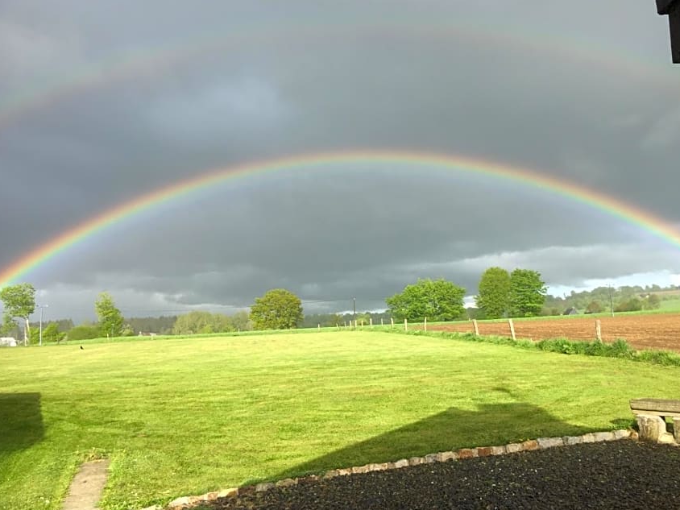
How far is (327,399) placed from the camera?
1422cm

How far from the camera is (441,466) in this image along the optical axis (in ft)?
24.3

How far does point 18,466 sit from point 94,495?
8.42ft

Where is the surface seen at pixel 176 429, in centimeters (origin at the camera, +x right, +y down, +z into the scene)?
(-347, 372, 1113)

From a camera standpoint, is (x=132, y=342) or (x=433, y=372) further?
(x=132, y=342)

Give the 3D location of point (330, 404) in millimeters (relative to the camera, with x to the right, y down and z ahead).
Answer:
(-232, 3811, 13261)

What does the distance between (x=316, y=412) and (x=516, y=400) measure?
15.8ft

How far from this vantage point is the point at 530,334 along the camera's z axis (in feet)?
131

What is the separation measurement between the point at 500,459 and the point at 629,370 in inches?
458

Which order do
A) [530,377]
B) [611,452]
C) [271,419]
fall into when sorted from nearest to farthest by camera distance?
[611,452], [271,419], [530,377]

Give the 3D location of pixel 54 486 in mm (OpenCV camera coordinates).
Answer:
(-4042, 3271, 7431)

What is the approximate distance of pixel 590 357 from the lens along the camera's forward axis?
2130 cm

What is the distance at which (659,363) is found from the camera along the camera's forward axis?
59.3 ft

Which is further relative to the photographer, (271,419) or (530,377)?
(530,377)

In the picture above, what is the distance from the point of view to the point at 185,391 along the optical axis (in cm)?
1732

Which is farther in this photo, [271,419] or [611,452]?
[271,419]

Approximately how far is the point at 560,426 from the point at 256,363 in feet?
66.3

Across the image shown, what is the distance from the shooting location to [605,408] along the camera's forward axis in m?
11.0

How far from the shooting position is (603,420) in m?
9.79

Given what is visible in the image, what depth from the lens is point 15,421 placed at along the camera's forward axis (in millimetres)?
12416

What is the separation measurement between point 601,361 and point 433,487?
1574 cm

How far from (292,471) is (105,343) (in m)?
72.2

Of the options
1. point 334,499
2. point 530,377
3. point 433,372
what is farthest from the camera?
point 433,372
